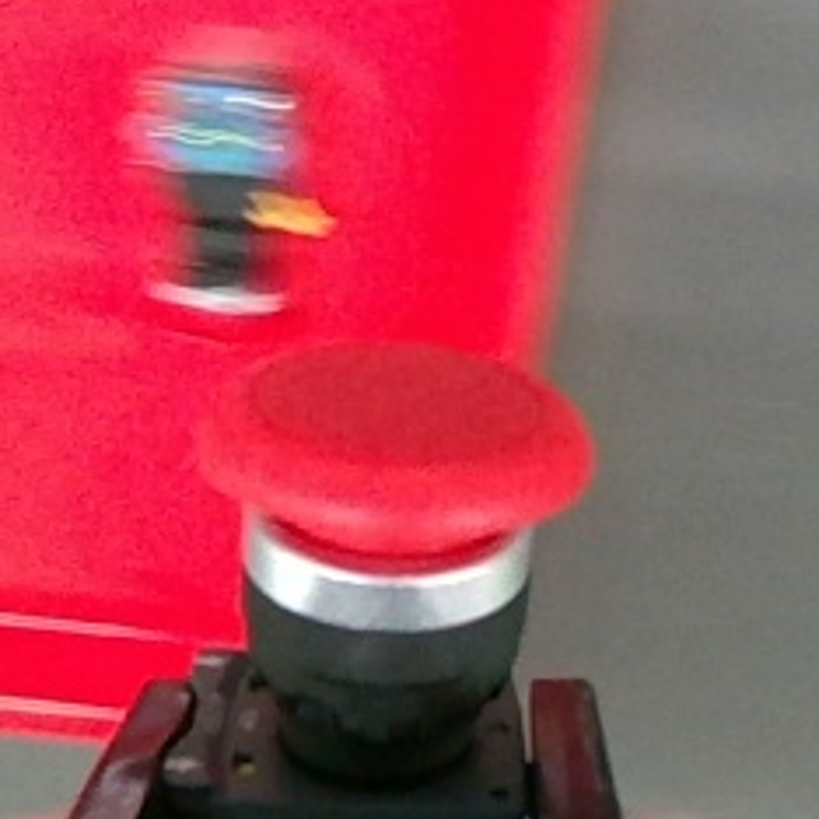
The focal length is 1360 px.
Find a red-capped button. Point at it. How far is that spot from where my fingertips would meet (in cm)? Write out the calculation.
Where the fingertips would meet: at (370, 815), depth ~ 16.4 cm
Red-capped button: at (411, 453), depth ~ 13.2 cm
Ahead = object depth - fingertip depth = 13.2 - 16.4 = -3.2 cm
Right of the fingertips ~ 0.6 cm
Down from the fingertips ~ -4.8 cm
Total distance = sqrt(ahead**2 + right**2 + down**2) = sqrt((-3.2)**2 + 0.6**2 + (-4.8)**2) = 5.8 cm
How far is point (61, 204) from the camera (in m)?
0.40
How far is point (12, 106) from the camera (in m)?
0.39
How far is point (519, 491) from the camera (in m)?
0.13
